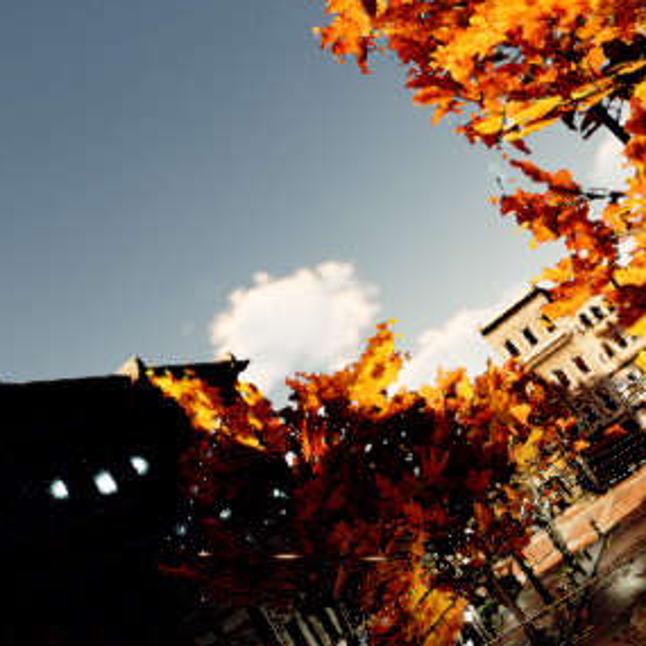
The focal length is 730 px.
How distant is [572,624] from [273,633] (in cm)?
1084

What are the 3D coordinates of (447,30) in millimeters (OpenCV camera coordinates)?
(2074, -4774, 11724)

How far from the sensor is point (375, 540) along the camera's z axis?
1804 cm

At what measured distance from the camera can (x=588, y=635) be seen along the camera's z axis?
2262 cm

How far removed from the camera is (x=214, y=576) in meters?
15.4

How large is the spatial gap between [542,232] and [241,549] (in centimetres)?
1020

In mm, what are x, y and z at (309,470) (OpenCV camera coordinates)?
(-255, 3400, 16781)

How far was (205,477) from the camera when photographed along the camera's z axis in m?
16.7

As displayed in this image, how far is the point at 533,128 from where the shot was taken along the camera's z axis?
40.9 ft

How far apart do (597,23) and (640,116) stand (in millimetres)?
7354

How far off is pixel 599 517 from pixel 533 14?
1679 inches

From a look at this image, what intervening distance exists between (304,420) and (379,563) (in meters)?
4.39

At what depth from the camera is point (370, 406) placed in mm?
18007

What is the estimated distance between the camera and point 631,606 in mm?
22466

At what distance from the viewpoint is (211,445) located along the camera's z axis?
16.6m

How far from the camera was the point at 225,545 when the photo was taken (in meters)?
16.9

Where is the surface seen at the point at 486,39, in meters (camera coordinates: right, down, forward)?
(1.46, -2.50, 6.32)
